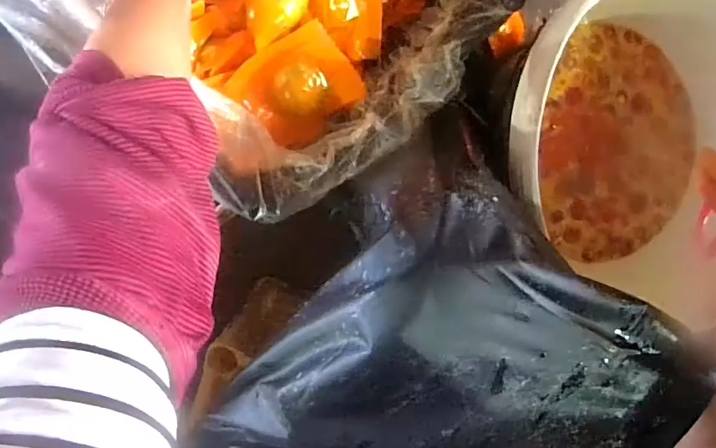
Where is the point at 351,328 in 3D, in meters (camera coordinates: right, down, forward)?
(-0.003, 0.065, 0.317)

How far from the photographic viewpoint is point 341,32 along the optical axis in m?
0.42

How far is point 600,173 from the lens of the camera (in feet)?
1.81

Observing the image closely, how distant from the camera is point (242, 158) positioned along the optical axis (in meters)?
0.41

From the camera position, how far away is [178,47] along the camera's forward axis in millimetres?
273

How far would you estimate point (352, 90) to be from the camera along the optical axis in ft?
1.41

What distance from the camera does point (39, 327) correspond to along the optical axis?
5.71 inches

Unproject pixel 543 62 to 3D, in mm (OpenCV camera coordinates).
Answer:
(141, -111, 348)

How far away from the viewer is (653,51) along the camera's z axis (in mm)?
520

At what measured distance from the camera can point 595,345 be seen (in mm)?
308

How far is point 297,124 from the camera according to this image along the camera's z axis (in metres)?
0.43
